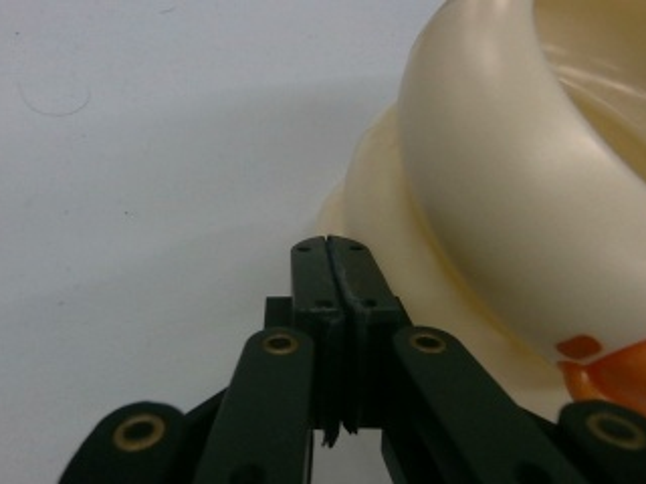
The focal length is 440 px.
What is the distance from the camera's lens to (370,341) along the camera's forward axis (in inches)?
3.02

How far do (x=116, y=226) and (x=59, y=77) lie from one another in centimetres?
7.3

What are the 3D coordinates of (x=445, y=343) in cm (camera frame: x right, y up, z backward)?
(1.9, -1.6, -7.1)

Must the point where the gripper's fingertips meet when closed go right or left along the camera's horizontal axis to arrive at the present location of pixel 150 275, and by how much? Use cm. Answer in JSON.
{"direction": "left", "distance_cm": 5.9}

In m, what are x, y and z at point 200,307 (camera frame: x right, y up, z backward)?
(-0.041, -0.022, -0.142)

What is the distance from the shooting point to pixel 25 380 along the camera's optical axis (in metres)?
0.117

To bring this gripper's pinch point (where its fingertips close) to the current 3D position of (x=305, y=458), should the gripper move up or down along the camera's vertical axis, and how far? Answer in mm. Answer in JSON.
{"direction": "down", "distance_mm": 17}

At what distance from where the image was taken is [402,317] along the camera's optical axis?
7.9cm

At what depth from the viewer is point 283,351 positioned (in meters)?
0.068

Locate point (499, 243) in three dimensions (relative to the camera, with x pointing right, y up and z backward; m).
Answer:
(0.030, 0.000, -0.077)

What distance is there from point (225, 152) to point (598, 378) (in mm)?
146

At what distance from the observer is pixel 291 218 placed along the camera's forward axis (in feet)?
0.557

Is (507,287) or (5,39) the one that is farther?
(5,39)

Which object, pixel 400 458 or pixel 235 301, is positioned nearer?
pixel 400 458

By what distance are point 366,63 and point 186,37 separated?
0.091 metres

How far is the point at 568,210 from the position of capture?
0.230 ft

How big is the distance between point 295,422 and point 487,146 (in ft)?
0.177

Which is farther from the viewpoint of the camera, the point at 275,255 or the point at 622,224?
the point at 275,255

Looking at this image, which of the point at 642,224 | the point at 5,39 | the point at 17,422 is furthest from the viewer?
the point at 5,39

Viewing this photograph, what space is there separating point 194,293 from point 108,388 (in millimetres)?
38

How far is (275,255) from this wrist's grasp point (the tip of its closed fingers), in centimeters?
5.0

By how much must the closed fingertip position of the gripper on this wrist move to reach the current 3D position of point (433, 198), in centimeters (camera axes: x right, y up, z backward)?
(2.0, 1.6, 2.9)

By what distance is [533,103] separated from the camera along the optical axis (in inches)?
2.73

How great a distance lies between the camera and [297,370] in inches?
2.50

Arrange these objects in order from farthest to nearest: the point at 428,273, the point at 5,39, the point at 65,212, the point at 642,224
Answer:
the point at 5,39, the point at 65,212, the point at 428,273, the point at 642,224

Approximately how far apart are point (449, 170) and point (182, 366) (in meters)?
0.098

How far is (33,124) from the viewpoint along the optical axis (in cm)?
15.4
